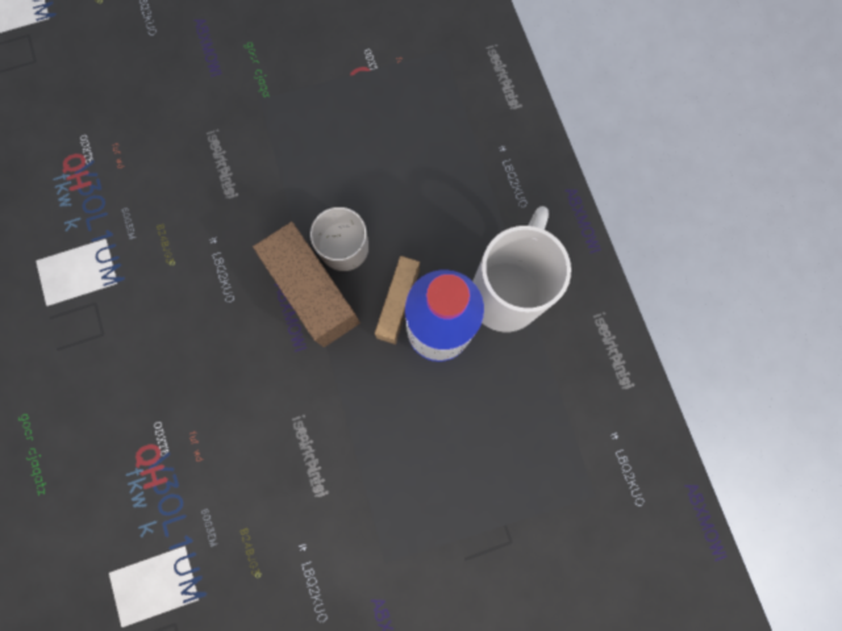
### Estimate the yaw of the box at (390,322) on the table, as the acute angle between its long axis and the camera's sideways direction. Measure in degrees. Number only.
73

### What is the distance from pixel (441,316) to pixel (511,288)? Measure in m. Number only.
0.18

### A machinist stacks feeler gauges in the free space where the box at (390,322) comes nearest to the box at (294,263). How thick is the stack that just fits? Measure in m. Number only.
0.02

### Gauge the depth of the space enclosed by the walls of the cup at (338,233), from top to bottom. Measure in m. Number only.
0.04

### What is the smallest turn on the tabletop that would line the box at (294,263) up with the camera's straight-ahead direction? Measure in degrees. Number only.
37

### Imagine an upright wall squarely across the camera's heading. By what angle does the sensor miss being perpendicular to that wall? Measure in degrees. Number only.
10

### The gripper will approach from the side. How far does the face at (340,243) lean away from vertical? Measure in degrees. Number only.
90

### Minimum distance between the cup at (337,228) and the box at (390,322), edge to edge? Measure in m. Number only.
0.04

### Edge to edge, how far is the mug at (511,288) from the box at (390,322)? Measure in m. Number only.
0.05

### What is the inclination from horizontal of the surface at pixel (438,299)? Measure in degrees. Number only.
0

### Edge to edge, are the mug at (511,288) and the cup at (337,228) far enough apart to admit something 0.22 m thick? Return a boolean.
False

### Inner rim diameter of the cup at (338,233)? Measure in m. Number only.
0.05

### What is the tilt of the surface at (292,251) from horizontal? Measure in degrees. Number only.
0

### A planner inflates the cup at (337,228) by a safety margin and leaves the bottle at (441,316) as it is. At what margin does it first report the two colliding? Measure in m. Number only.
0.07

